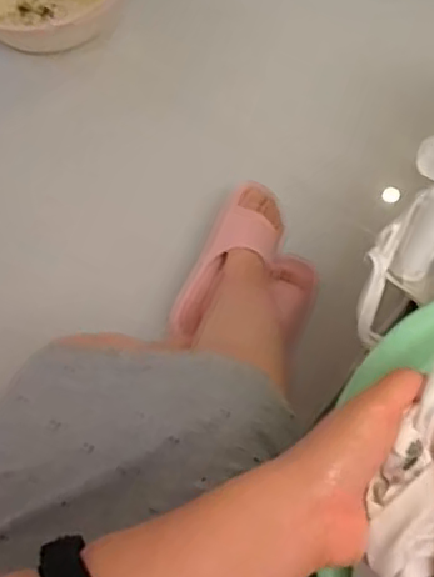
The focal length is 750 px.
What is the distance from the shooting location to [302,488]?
37.9 cm

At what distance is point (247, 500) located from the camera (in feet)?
1.25

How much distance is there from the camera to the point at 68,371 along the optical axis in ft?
2.07

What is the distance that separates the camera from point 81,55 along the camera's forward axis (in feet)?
4.45

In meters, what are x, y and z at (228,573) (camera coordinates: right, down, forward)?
(0.006, 0.133, 0.365)

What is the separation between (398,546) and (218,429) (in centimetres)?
19.8

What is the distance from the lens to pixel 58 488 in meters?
0.55

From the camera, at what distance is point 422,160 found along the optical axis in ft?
2.54

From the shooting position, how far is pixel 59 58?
4.452ft

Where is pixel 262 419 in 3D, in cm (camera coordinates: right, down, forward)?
(3.5, 9.8, 58.0)

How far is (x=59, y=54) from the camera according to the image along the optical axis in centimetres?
135.6

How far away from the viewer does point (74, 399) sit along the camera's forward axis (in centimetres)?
60.9

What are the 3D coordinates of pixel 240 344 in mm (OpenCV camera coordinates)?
(27, 59, 832)

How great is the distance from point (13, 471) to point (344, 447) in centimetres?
28.1
